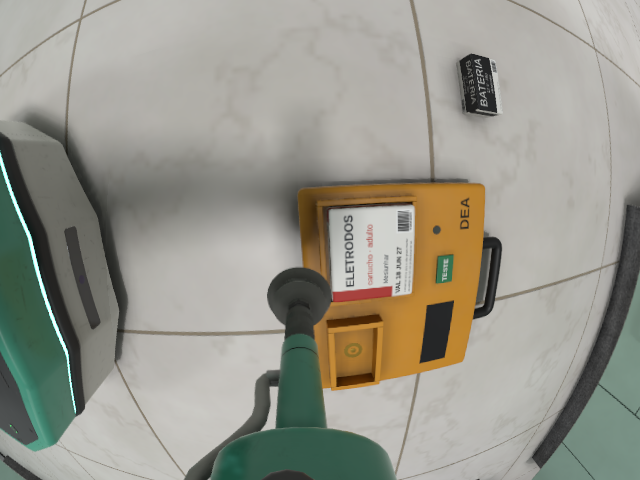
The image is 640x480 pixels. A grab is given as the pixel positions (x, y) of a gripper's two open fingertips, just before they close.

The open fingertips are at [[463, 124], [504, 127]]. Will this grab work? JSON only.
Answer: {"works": false, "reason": "slips"}

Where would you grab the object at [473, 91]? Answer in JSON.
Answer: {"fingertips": [[458, 112], [498, 117]]}

